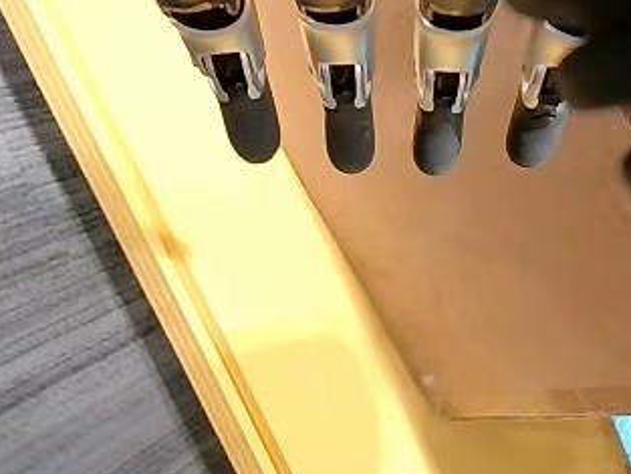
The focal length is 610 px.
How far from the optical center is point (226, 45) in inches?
4.99

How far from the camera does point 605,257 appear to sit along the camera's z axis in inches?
14.12

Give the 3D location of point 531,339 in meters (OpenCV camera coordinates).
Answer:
(0.156, 0.074, 0.426)

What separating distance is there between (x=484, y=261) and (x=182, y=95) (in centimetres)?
26.6

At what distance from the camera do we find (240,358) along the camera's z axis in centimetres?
46.0

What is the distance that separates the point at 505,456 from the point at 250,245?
338 mm

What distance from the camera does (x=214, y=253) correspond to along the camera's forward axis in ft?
1.561

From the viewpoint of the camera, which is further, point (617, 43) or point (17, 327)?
point (17, 327)

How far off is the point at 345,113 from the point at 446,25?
1.70 inches

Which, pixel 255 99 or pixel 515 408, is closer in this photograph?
pixel 255 99

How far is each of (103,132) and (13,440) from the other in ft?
0.918

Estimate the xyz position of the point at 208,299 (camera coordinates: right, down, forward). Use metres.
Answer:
(-0.076, 0.046, 0.463)

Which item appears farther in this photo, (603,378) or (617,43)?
(603,378)

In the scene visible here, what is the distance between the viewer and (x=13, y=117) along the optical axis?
2.042 feet

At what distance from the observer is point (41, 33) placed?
0.461m

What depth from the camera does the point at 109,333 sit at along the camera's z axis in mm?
609

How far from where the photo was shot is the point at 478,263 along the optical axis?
0.429 m
